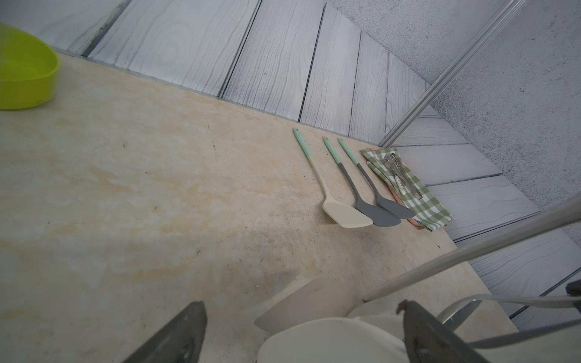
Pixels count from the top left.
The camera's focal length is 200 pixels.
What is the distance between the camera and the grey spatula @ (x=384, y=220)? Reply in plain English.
The grey spatula @ (x=384, y=220) lies at roughly 45.0 cm from the camera.
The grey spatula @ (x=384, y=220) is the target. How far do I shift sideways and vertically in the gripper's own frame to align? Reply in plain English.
To center the grey spatula @ (x=384, y=220) on the tool axis, the gripper moves 19.2 cm right and 16.6 cm down.
